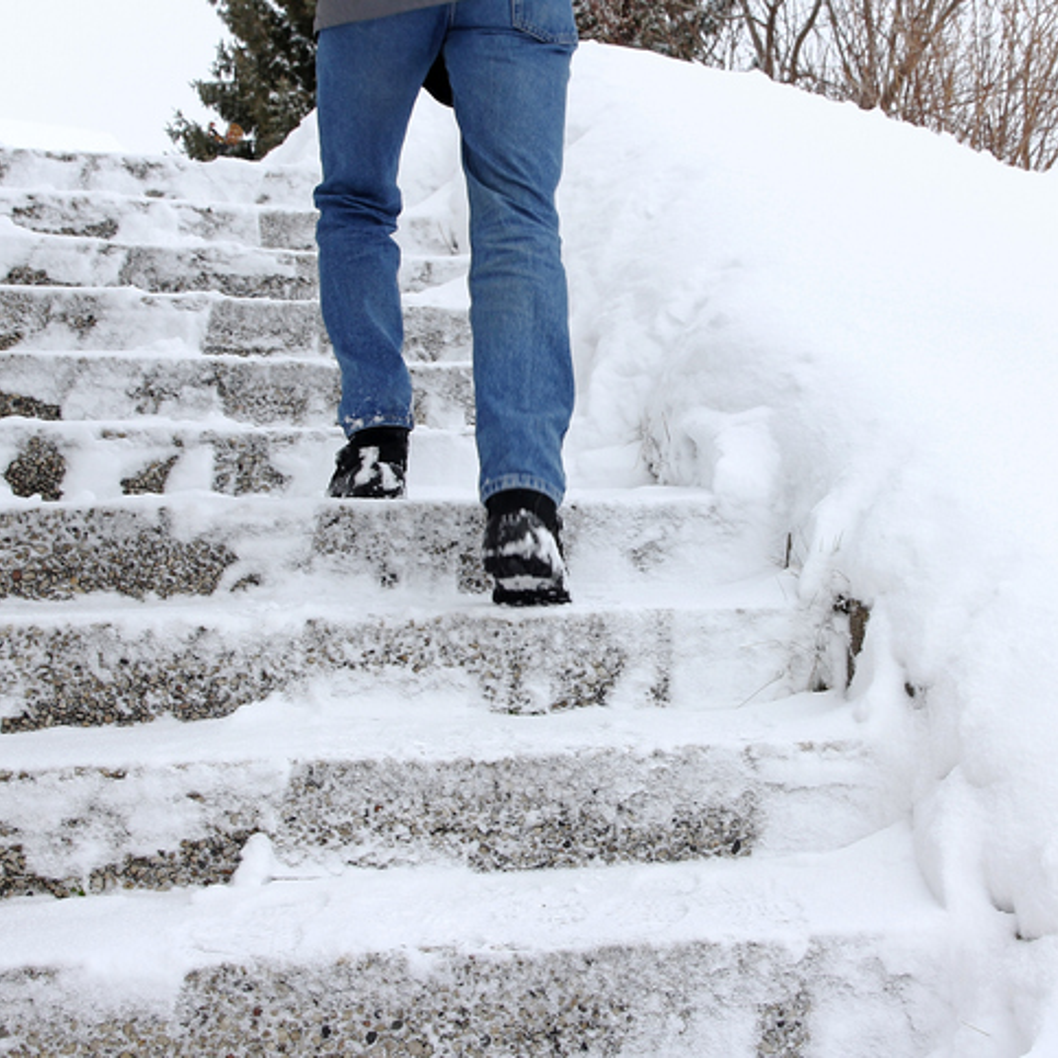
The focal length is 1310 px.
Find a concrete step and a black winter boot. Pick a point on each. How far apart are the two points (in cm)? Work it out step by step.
Concrete step: pixel (334, 813), depth ≈ 158.4 cm
Black winter boot: pixel (524, 550), depth ≈ 176.2 cm
Gap across the image ≈ 39.0 cm
Depth gap = 176.2 - 158.4 = 17.8 cm
Straight-line distance = sqrt(gap across the image^2 + depth gap^2) = sqrt(39.0^2 + 17.8^2) = 42.9 cm
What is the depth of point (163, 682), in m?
1.729
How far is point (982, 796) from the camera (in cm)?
153.8
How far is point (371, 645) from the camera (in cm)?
178.9
